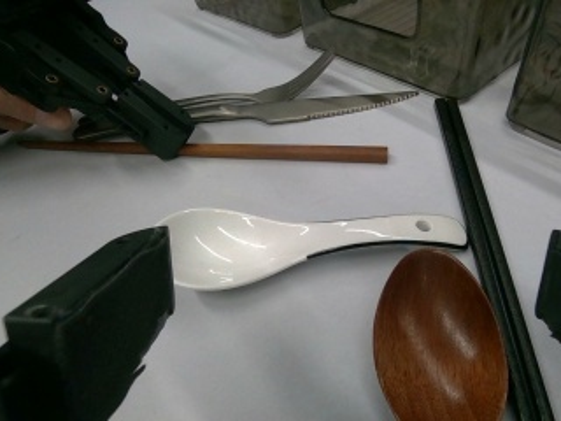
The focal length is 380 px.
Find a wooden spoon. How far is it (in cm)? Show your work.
Location: (437, 348)
Endpoints: (374, 335), (498, 335)
Size in the image = 498 - 374 = 124 px
True size ≈ 4.0 cm
Depth = focal length · true size / size in the image = 380 · 4.0 / 124 = 12.3 cm
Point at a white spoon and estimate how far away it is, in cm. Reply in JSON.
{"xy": [234, 248], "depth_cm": 16.2}
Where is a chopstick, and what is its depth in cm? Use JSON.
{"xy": [497, 283], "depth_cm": 14.5}
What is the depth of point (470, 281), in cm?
13.4
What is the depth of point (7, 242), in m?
0.205
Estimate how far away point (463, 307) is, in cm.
13.2
